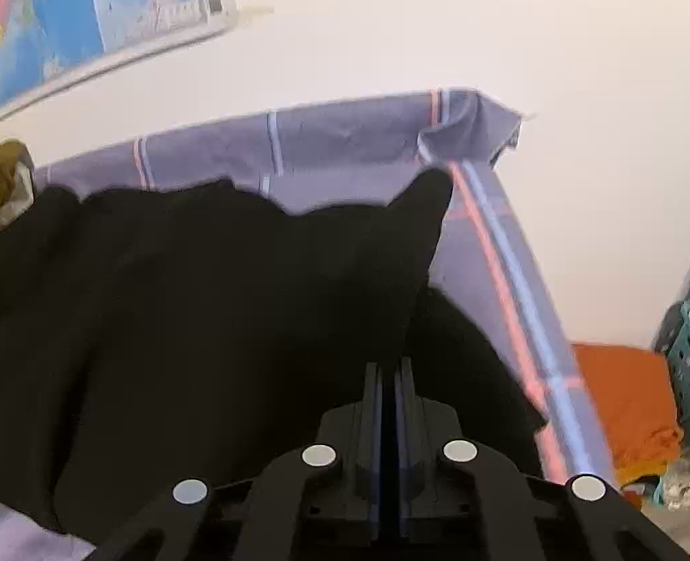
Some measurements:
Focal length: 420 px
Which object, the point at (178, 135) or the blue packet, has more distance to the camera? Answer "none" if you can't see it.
none
